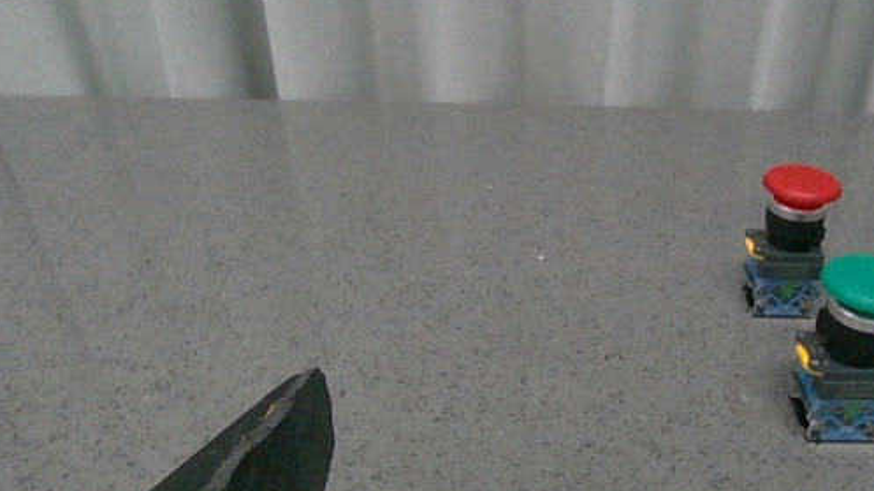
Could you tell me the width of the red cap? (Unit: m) 0.036 m
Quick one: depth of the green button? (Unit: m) 0.266 m
